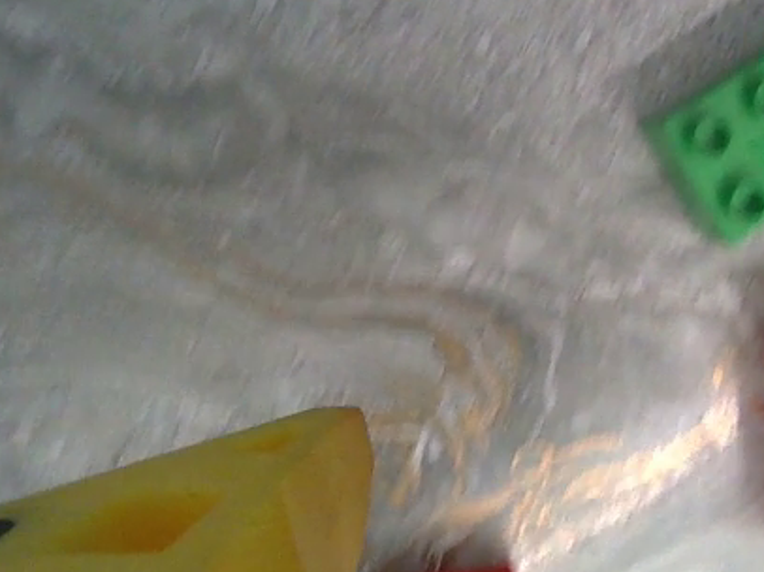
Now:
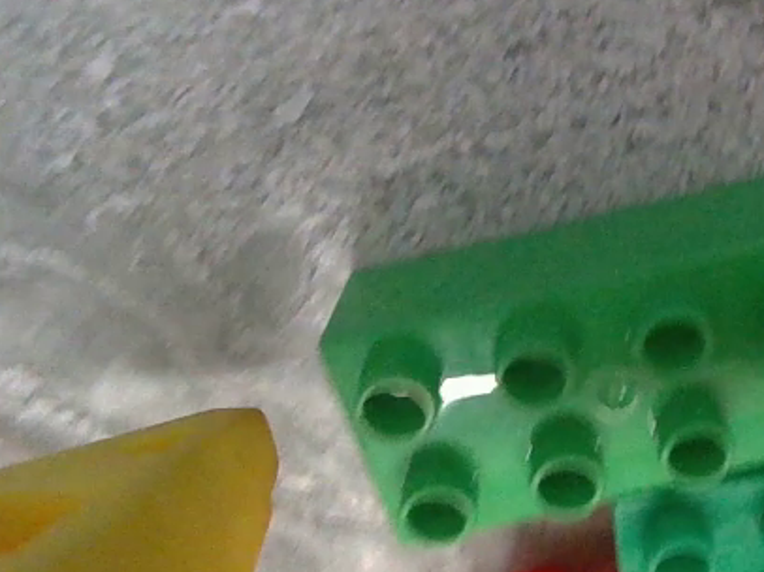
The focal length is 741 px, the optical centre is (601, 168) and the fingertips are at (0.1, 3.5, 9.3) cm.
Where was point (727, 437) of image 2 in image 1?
out of view
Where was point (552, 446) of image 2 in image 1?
out of view
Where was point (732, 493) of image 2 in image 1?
out of view
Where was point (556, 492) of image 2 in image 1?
out of view
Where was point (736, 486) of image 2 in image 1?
out of view
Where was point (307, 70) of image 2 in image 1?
[586, 16]
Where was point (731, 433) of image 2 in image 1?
out of view
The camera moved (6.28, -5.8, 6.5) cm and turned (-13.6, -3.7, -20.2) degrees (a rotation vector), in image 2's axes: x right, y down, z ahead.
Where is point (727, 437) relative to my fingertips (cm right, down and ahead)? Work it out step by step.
In image 1: out of view, so can't triangulate
Depth ≈ 8.8 cm
Right of the camera = (x - centre x) * depth / focal length = (727 - 601) * 8.8 / 741 = 1.5 cm
Down from the camera = (y - centre y) * depth / focal length = (437 - 168) * 8.8 / 741 = 3.2 cm
Offset = (right, down, depth) - fingertips = (1.5, 3.2, 8.8) - (0.1, 3.5, 9.3) = (1.4, -0.3, -0.5) cm
If I closed now, would that point be between the fingertips? yes
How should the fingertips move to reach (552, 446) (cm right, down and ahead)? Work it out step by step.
In image 1: out of view, so can't triangulate
Depth ≈ 8.8 cm
Right of the camera = (x - centre x) * depth / focal length = (552 - 601) * 8.8 / 741 = -0.6 cm
Down from the camera = (y - centre y) * depth / focal length = (446 - 168) * 8.8 / 741 = 3.3 cm
Offset = (right, down, depth) - fingertips = (-0.6, 3.3, 8.8) - (0.1, 3.5, 9.3) = (-0.7, -0.2, -0.5) cm
If I closed now, would that point be between the fingertips? yes
